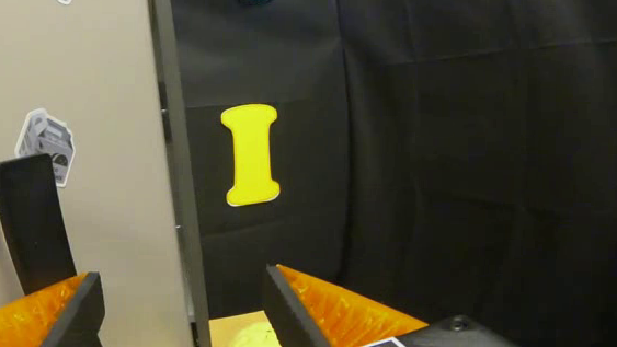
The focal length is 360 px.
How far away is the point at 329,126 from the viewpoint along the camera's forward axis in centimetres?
112.3

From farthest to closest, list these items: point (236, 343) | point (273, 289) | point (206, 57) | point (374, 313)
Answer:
point (206, 57) → point (236, 343) → point (273, 289) → point (374, 313)

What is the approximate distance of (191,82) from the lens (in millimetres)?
875

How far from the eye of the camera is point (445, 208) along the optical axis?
3.005 feet

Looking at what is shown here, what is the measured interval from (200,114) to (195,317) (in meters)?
0.679

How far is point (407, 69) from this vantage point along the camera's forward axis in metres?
0.936

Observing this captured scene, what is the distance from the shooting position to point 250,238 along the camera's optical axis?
106.3cm

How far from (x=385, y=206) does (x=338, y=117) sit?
13.90 inches

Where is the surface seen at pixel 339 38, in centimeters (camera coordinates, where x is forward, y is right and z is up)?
(109.6, 12.8, 49.0)

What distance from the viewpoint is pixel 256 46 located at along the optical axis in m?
0.956

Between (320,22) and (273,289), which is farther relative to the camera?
(320,22)

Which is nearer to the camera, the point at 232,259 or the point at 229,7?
the point at 229,7

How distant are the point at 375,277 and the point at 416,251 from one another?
0.221m

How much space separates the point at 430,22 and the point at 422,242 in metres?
0.669

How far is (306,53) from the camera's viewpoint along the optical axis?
104.1 centimetres

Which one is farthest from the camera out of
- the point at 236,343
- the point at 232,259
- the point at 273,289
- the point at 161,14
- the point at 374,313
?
the point at 232,259

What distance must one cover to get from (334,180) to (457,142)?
45.0cm

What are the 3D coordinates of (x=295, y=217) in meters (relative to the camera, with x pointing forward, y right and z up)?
(1.128, -0.036, -0.158)

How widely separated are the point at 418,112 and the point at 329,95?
1.012 feet

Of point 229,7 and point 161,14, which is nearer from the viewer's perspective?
point 161,14

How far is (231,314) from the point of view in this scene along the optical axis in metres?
1.096

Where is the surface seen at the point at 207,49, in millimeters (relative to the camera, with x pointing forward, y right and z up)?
(882, -265, 387)

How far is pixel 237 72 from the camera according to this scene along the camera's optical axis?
0.940 meters
